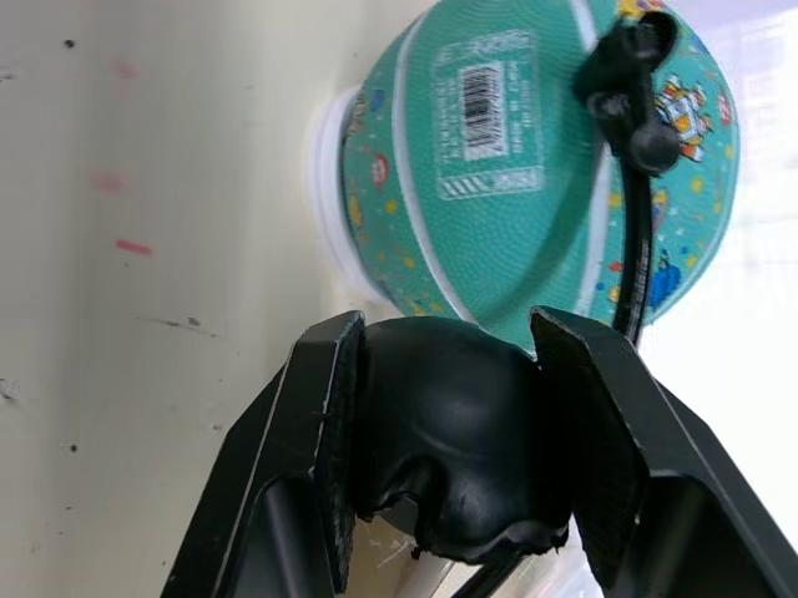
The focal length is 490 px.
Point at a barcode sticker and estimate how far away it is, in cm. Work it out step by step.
Position in the image: (480, 81)
Opposite edges: (480, 65), (486, 157)
Span in pixels = √((486 − 480)² + (157 − 65)²) = 92 px
Physical span ≈ 3.0 cm
Depth = focal length × physical span ÷ span in pixels = 490 × 3.0 ÷ 92 = 16.0 cm
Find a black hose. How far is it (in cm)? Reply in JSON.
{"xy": [639, 246], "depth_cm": 13.7}
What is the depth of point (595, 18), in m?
0.153
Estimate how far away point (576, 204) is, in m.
0.161
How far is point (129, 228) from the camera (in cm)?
13.9
